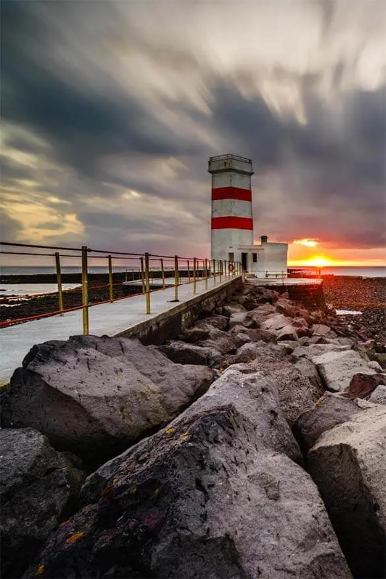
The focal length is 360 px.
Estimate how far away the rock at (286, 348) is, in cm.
578.1
